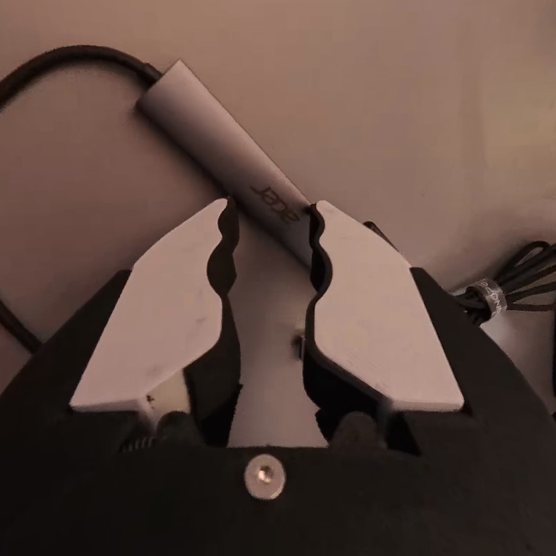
<question>Which sits in front relative to the camera, the grey hub located at column 205, row 144 or point column 546, row 175?</question>
<answer>the grey hub located at column 205, row 144</answer>
<question>distance from camera to point column 484, row 365? Round it. Write numbers in words.</question>
<answer>seven centimetres</answer>
<question>Which object has the greater depth, point column 163, row 276 or point column 361, row 374?</question>
<answer>point column 163, row 276</answer>
<question>Camera distance of point column 223, row 432? Round it. Write numbers in words.</question>
<answer>nineteen centimetres</answer>
<question>How much distance separates the camera from point column 380, row 294? Round it. Write numbers in words.</question>
<answer>nine centimetres</answer>
<question>What's the straight distance from point column 452, row 311 over to the grey hub located at column 205, row 144? Round it. Write numbers in words.</question>
<answer>nine centimetres</answer>
